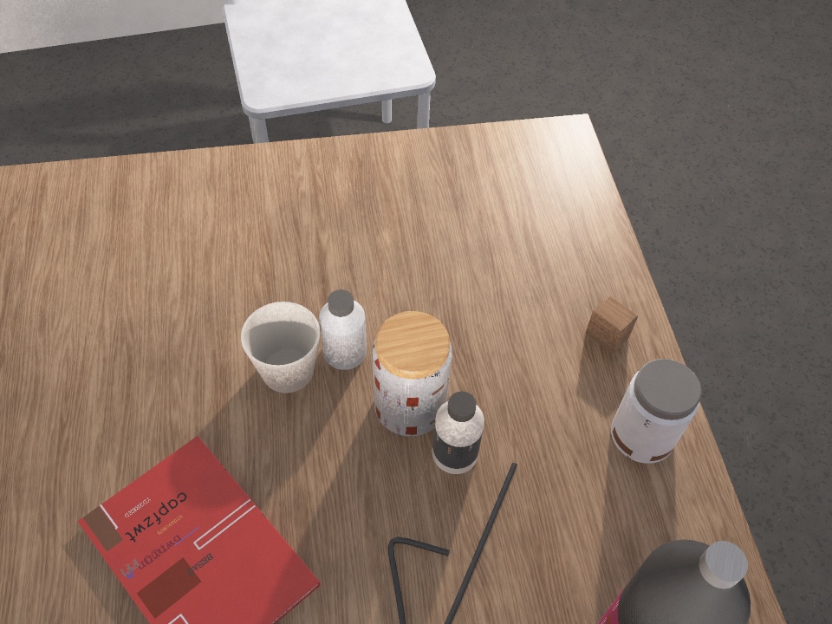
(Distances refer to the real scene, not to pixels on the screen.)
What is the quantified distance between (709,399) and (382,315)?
3.799 feet

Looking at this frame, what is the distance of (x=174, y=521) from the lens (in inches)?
36.33

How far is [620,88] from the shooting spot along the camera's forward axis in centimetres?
258.9

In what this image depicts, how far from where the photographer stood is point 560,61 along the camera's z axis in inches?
104.52

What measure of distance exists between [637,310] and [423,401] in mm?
353

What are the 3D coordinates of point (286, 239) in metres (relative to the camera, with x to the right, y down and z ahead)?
(-0.179, -0.100, 1.168)

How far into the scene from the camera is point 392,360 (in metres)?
0.89

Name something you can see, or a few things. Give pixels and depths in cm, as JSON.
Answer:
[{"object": "jar", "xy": [411, 372], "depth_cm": 88.2}, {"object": "bottle", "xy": [685, 587], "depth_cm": 63.3}]

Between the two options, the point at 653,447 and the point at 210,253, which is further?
the point at 210,253

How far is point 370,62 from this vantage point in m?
1.93

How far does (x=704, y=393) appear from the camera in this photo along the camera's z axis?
1984 millimetres

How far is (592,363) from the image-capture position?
106.5 cm

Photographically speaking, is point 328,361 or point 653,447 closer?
point 653,447

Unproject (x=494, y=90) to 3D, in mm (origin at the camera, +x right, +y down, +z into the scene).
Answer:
(239, -674, 2571)

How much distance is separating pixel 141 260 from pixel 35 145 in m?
1.49

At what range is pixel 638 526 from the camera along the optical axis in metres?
0.94

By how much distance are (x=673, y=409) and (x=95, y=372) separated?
2.243 feet
